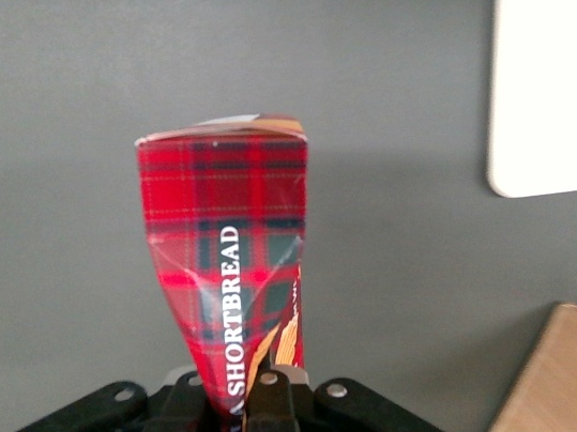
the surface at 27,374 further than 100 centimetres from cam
no
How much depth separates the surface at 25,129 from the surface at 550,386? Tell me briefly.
11.5 centimetres.
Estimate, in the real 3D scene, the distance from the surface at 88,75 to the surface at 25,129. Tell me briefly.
9.1 centimetres or so.
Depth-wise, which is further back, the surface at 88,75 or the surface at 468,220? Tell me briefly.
The surface at 468,220 is further.
